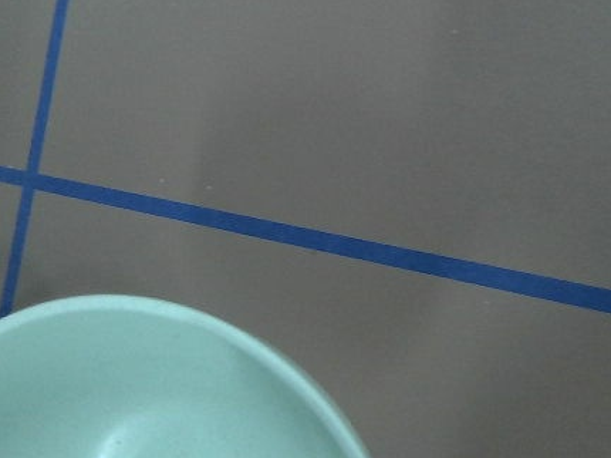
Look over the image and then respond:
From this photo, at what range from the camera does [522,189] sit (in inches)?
11.58

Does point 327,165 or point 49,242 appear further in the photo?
point 49,242

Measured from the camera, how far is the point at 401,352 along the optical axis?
31.2 cm

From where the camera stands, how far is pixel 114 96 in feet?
1.297

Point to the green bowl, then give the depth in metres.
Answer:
(142, 448), 0.200 metres

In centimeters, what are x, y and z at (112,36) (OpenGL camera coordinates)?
(-11.5, 11.6, -39.9)

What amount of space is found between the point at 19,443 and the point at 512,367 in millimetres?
200

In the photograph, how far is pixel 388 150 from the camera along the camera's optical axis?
1.056ft

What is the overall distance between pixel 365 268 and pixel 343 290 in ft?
0.054

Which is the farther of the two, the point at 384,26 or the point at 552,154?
the point at 384,26

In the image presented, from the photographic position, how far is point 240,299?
35.0cm

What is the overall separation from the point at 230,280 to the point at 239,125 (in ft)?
0.276

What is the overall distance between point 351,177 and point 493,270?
8.4 cm

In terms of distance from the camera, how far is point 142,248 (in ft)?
1.245

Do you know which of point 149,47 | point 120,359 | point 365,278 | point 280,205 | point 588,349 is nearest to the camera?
point 120,359

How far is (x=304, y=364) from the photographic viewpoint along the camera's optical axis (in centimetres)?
33.2

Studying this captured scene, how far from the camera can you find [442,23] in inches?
12.37

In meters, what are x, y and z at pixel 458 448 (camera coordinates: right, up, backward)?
(0.070, -0.100, -0.298)
